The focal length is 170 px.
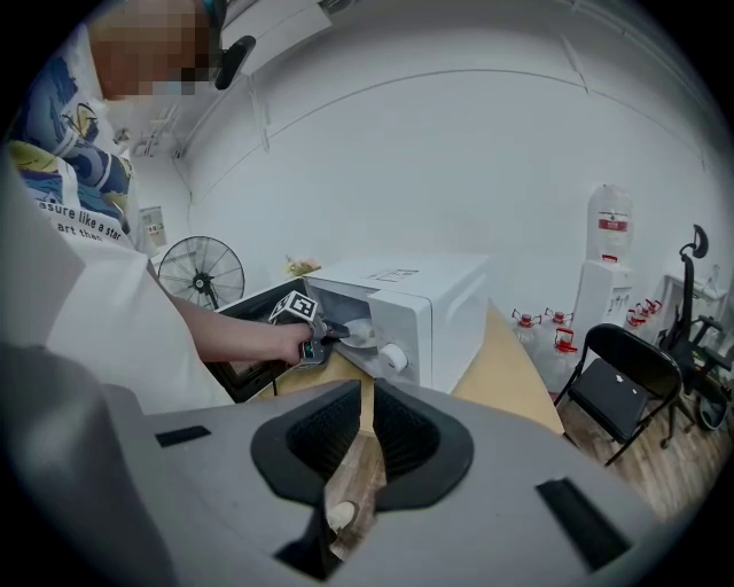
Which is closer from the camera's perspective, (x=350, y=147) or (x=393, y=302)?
(x=393, y=302)

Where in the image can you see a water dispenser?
(608,241)

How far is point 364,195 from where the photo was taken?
1001 millimetres

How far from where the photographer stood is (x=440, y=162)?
79.4 centimetres

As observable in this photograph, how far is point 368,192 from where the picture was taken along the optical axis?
0.985m

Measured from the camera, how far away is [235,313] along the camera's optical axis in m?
0.400

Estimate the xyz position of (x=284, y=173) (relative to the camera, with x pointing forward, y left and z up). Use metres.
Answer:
(1.122, 0.645, 0.932)

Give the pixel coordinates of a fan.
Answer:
[202, 275]

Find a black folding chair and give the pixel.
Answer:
(625, 377)

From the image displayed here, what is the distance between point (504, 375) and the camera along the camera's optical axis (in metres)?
0.322

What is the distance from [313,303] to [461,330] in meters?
0.311

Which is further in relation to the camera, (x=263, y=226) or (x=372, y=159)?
(x=263, y=226)

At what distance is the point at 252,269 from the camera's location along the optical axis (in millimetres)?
1542

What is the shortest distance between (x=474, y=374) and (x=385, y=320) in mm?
312

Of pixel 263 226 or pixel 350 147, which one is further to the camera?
pixel 263 226

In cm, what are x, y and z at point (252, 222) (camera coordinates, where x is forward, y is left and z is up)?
(136.8, 105.9, 64.7)

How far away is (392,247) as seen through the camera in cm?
104.9

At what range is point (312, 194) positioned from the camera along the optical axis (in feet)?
3.633

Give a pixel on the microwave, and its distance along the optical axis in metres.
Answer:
(401, 299), 0.201 metres

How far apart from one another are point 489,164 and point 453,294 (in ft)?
3.367

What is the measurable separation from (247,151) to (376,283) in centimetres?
194.8
